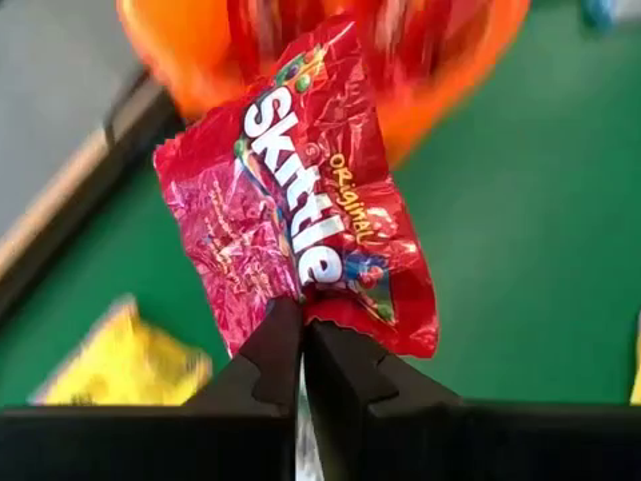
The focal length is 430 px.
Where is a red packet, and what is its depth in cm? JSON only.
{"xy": [282, 195], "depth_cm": 10.4}
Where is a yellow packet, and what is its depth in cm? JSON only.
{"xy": [131, 366], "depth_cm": 25.5}
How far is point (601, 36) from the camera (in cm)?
30.7
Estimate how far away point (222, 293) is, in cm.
12.0
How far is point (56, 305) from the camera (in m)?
0.28
